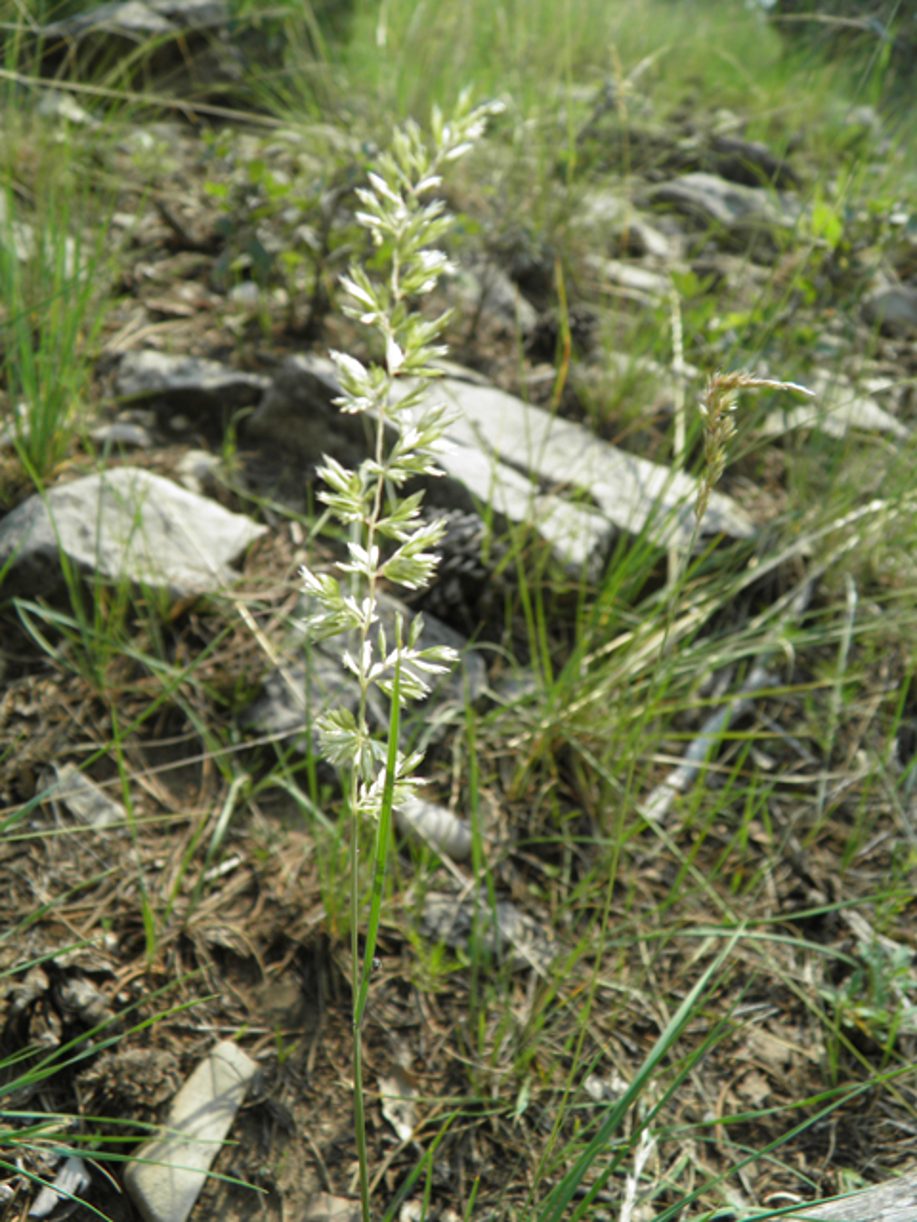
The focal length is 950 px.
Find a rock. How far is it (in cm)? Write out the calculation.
Location: (507, 464)
Endpoints: (266, 396), (751, 533)
Span in pixels = sqrt((751 - 266)**2 + (533 - 396)**2) = 504 px
Actual span ~ 20.7 cm
Depth = focal length * actual span / span in pixels = 950 * 20.7 / 504 = 39.0 cm
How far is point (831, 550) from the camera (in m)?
0.385
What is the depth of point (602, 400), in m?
0.430
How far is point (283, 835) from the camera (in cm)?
28.3
